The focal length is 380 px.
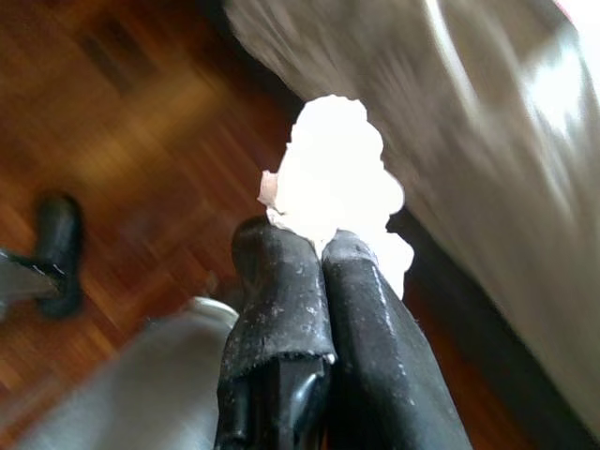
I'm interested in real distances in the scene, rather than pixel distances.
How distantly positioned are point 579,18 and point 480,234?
170 mm

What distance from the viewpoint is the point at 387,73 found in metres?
0.263

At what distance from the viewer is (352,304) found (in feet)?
0.197

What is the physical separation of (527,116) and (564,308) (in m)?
0.187

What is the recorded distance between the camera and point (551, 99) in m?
0.218

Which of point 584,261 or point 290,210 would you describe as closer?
point 290,210

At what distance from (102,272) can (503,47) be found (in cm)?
63.4

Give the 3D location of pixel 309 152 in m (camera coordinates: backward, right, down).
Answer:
(-0.091, 0.003, -0.017)

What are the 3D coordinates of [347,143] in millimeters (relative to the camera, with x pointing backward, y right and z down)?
(-95, 12, -19)

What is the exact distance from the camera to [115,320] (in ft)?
2.052

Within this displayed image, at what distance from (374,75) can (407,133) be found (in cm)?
5.3

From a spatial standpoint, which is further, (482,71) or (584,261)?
(584,261)

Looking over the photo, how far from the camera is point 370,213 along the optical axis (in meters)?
0.096

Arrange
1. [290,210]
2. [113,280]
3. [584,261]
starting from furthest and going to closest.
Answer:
[113,280] → [584,261] → [290,210]

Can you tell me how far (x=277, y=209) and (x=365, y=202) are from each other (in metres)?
0.024

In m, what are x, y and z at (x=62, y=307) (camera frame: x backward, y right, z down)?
(-0.618, -0.391, 0.144)

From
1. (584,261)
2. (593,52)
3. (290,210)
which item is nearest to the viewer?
(290,210)

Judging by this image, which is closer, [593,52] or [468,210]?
[593,52]

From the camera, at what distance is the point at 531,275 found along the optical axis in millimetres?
314

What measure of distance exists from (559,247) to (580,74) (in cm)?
12.2

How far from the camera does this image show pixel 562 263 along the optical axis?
0.279 metres

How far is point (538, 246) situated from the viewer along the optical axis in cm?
28.2

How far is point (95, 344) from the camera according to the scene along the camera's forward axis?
0.622 m
